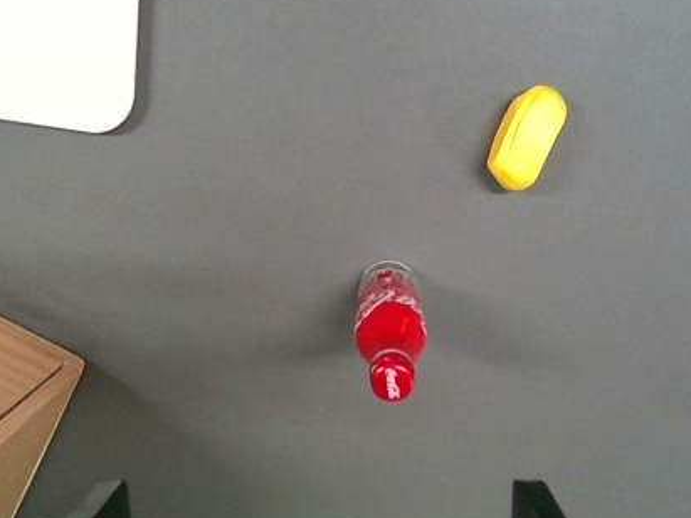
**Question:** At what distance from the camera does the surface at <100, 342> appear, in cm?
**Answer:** It's about 59.7 cm away.

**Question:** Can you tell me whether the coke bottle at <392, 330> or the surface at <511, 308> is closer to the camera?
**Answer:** The coke bottle at <392, 330>, by the look of it.

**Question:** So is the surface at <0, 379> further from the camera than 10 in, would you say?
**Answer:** Yep

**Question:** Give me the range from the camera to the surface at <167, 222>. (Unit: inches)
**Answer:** Maybe 22.2 in.

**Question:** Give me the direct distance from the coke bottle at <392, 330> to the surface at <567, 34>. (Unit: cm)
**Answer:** My estimate is 27.9 cm.

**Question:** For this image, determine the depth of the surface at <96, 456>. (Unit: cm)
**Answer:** Roughly 62.9 cm from the viewpoint.

